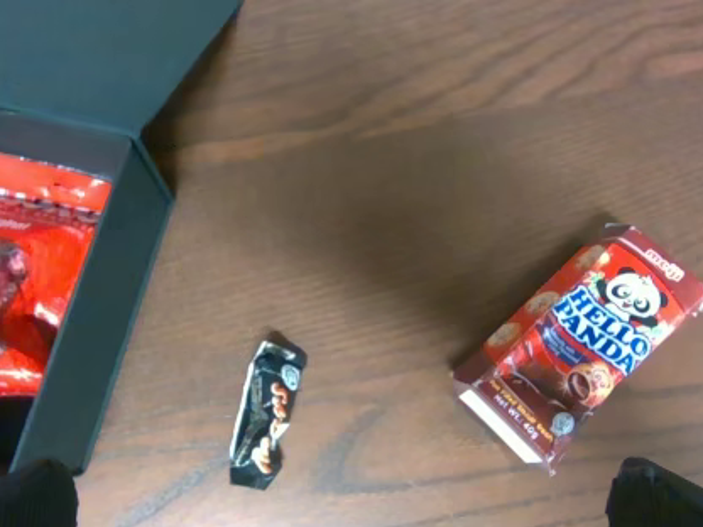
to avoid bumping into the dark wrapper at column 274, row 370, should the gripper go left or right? right
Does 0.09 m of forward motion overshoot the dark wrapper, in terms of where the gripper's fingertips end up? no
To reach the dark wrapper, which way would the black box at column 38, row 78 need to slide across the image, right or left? right
